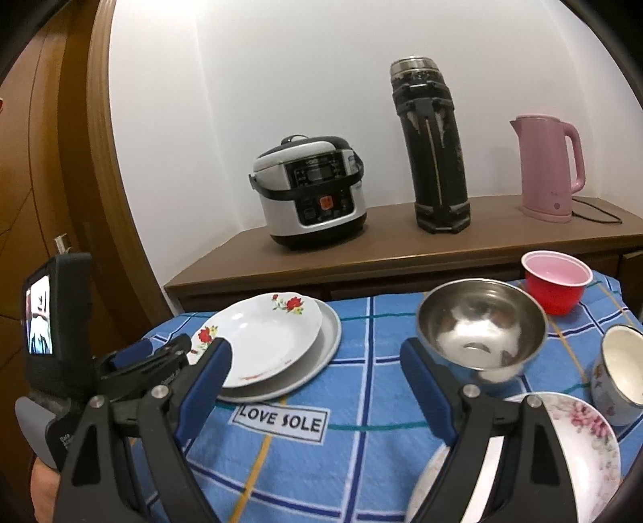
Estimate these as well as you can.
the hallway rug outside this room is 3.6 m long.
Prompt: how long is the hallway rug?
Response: the hallway rug is 3.6 m long.

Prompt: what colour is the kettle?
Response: the kettle is pink.

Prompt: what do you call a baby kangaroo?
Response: a joey

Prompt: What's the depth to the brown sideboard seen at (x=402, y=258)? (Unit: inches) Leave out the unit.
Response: 13.5

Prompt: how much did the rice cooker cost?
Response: can't tell from the photo

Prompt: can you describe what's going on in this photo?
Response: a two-jawed gripper reaches over a table covered with a patterned cloth, where some plates and bowls are laid out. behind it, a rice cooker, a tall thermos and an electric kettle stand on a brown surface against a white wall.

